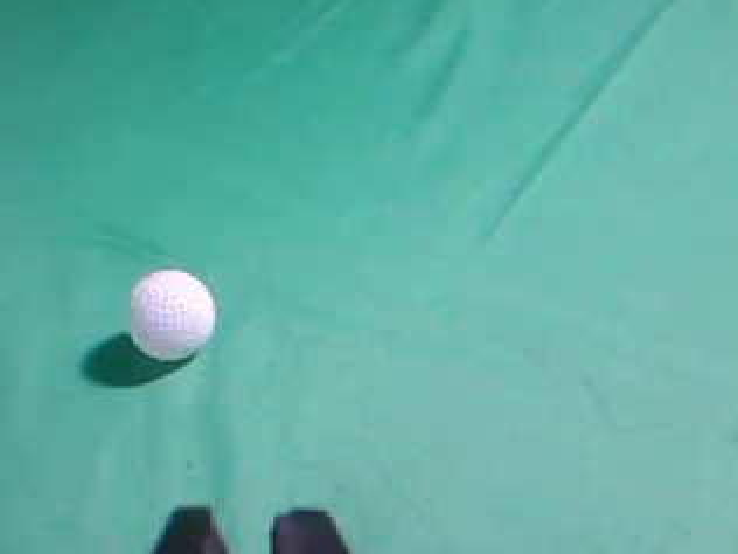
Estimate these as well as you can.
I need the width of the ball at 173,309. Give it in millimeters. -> 37
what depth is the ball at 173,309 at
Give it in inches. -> 19.7
